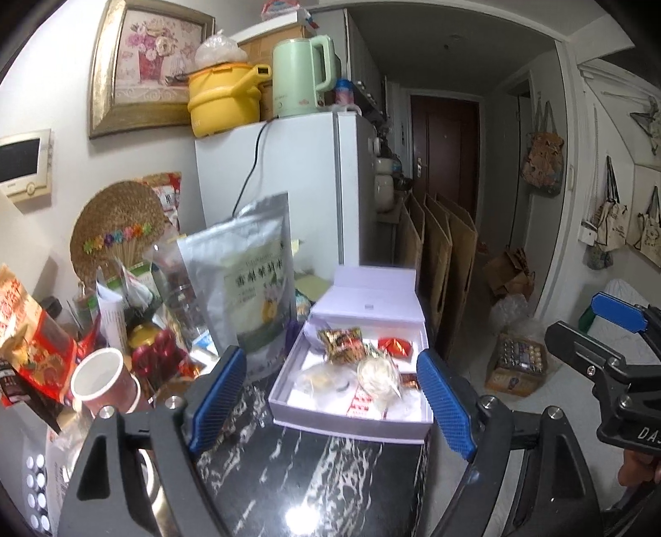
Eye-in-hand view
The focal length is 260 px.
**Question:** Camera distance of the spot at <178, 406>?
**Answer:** Its depth is about 6.5 cm.

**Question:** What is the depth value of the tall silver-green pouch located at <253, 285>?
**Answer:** 36.1 cm from the camera.

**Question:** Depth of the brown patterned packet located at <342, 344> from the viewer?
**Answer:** 41.6 cm or so.

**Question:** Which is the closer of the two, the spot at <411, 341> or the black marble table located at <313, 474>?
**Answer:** It looks like the black marble table located at <313, 474> is nearer.

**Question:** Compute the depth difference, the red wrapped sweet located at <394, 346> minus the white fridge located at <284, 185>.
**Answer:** -21.0 cm.

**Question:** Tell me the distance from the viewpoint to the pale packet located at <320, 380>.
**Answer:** Roughly 37.2 cm from the viewpoint.

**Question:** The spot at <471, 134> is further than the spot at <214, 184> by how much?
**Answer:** Around 190.5 cm, I think.

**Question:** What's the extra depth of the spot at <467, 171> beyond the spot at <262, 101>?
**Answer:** 218.0 cm behind.

